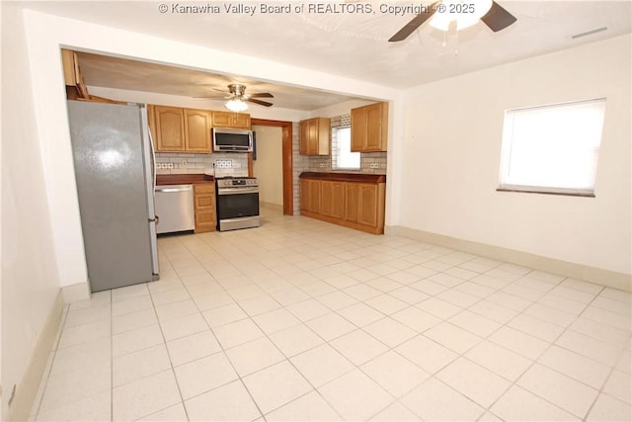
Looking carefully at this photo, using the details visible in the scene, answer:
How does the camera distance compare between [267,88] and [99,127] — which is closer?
[99,127]

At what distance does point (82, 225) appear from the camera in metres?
2.69

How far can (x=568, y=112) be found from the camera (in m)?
3.11

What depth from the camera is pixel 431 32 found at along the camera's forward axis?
2625mm

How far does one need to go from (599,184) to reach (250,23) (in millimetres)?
3616

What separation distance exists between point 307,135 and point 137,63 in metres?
3.50

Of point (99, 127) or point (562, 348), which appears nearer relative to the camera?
point (562, 348)

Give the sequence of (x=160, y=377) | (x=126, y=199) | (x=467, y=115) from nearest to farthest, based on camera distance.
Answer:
(x=160, y=377) < (x=126, y=199) < (x=467, y=115)

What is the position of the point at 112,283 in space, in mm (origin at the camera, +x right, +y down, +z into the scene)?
(-1999, 707, 2891)

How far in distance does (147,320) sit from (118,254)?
0.95 m

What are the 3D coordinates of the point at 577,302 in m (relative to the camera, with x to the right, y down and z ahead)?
(2.29, 0.81, 2.59)

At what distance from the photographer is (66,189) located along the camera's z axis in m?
2.51

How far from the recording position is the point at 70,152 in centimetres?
250

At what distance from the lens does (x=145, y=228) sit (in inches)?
118

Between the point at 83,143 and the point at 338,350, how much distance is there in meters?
2.77

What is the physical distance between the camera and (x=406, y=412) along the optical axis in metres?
1.44

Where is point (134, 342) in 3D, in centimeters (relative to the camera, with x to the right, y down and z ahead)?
(-124, 90, 203)

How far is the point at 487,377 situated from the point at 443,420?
474 millimetres

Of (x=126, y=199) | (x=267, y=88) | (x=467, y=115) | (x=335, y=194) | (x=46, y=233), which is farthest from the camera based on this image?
(x=335, y=194)

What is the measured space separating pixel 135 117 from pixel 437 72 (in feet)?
11.7

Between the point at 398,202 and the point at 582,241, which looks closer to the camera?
the point at 582,241

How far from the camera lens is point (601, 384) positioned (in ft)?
5.37

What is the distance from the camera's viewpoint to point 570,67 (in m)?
3.01
